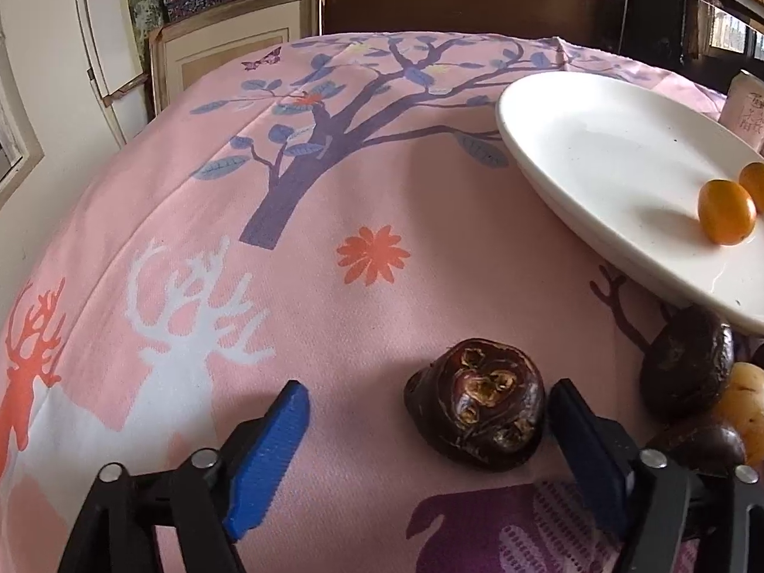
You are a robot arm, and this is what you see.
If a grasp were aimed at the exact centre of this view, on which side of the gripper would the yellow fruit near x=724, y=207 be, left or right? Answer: right
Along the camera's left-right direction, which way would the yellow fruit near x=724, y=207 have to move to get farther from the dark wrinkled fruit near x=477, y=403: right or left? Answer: right
